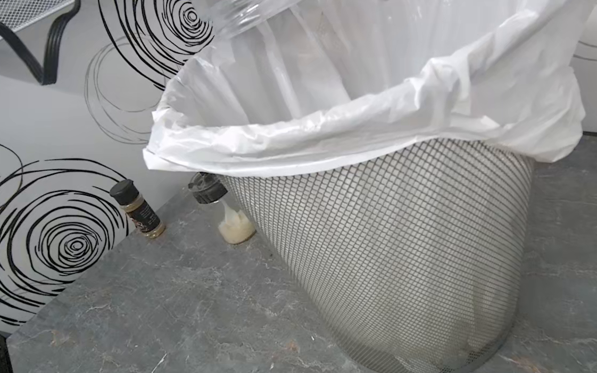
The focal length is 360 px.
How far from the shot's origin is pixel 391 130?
14.1 centimetres

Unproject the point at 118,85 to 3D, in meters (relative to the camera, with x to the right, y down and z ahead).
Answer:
(-0.349, -0.183, 0.754)

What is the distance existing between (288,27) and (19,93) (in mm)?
562

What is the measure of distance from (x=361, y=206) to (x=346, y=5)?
8.92 inches

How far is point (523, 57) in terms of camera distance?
0.470 feet

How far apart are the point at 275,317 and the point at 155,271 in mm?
271

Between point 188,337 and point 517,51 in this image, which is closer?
point 517,51

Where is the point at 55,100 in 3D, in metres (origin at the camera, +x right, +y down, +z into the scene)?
(-0.431, -0.142, 0.694)

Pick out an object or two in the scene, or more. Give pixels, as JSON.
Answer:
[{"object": "silver mesh wastebasket", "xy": [383, 274]}]

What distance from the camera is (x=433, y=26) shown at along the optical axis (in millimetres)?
303

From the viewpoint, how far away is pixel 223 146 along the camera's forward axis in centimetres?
16.1

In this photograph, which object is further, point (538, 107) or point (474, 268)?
point (474, 268)

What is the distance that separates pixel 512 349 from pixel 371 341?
0.140m

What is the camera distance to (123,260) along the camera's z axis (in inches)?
26.85

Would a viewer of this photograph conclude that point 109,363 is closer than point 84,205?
Yes

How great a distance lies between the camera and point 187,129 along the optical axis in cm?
18.3

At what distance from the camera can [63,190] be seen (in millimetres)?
724

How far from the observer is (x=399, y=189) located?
173 mm
